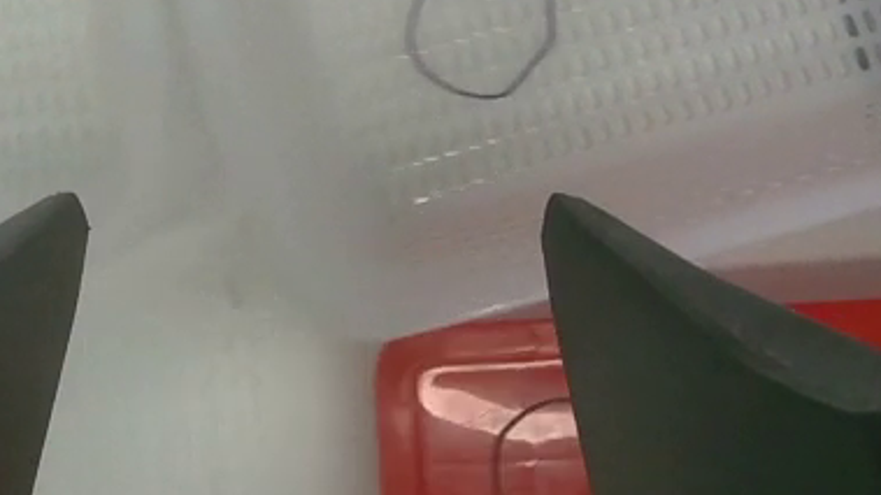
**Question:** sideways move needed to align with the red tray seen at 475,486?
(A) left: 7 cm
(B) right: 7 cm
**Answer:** B

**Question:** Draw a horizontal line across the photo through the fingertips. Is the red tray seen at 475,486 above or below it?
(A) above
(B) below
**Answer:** B

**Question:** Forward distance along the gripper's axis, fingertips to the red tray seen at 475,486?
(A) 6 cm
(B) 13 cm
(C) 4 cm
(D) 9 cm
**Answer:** C

